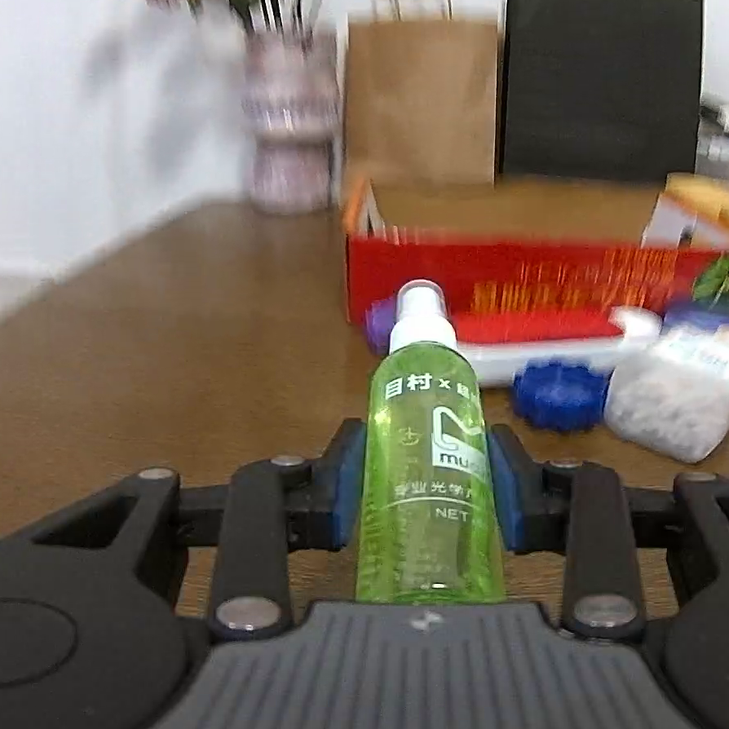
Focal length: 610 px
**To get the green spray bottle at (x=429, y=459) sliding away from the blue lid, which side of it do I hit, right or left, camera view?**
Right.

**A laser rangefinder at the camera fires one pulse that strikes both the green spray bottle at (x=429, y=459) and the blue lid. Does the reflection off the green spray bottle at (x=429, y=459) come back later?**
No.

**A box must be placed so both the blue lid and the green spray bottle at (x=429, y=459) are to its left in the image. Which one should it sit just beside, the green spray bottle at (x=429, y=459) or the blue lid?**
The blue lid.

